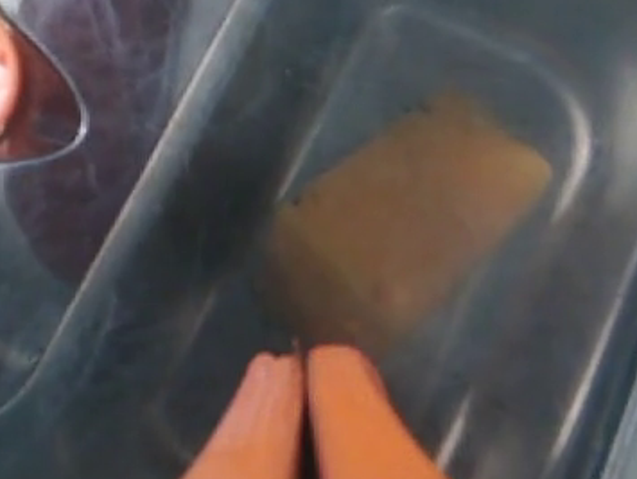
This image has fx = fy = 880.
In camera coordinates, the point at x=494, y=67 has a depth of nineteen centimetres.
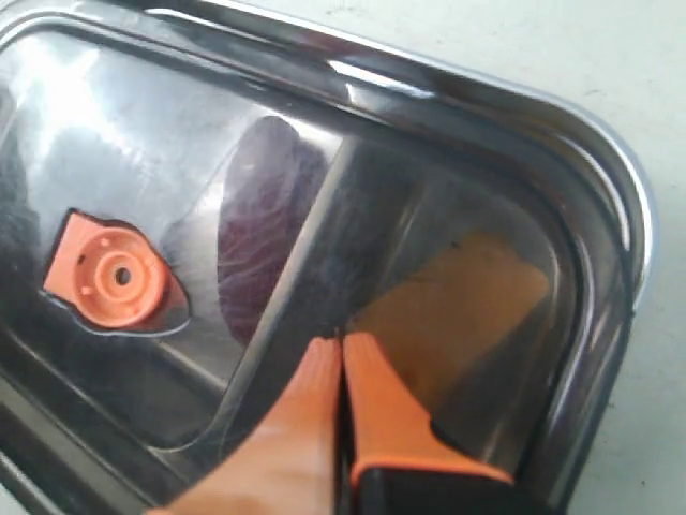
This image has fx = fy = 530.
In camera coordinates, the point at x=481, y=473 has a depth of seven centimetres.
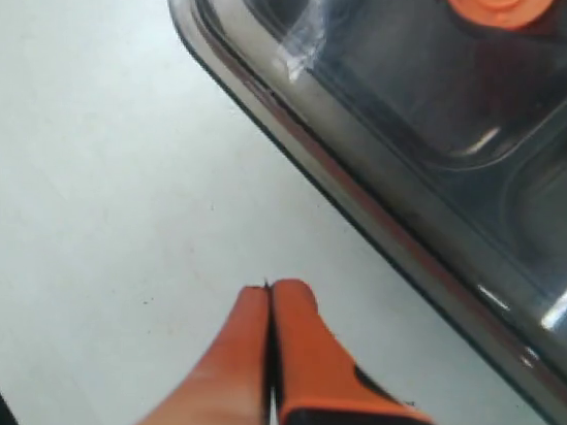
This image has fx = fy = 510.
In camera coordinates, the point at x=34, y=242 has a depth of twenty-eight centimetres.
